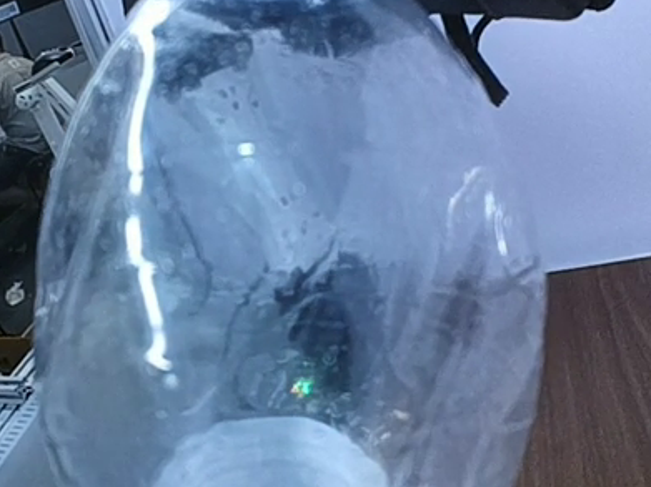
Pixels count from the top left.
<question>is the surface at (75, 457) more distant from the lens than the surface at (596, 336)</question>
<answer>No</answer>
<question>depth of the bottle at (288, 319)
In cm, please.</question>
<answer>~5.4 cm</answer>
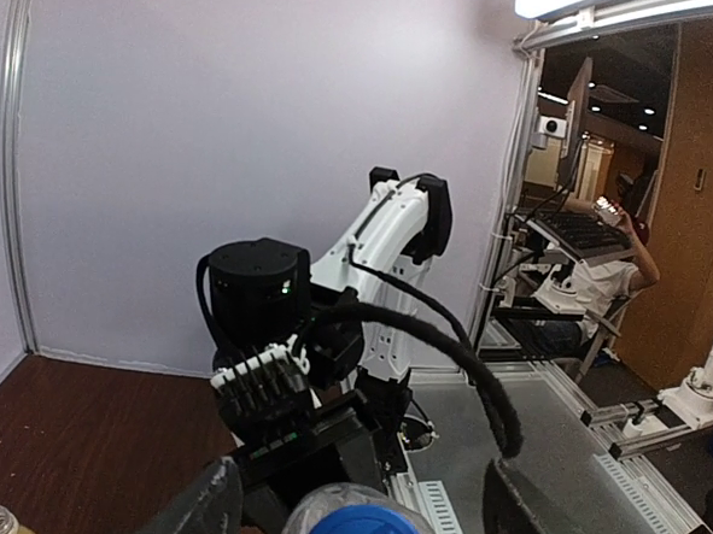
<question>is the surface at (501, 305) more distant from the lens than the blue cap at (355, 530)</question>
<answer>Yes</answer>
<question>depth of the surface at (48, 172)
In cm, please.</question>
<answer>~63.1 cm</answer>
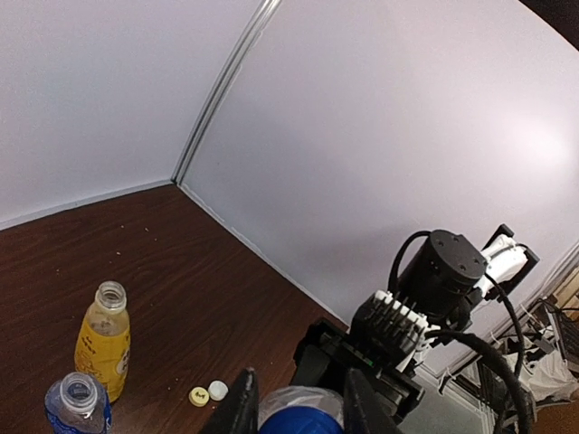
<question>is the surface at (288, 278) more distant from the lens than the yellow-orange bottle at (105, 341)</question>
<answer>Yes</answer>
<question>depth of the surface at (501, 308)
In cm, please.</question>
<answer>~65.8 cm</answer>
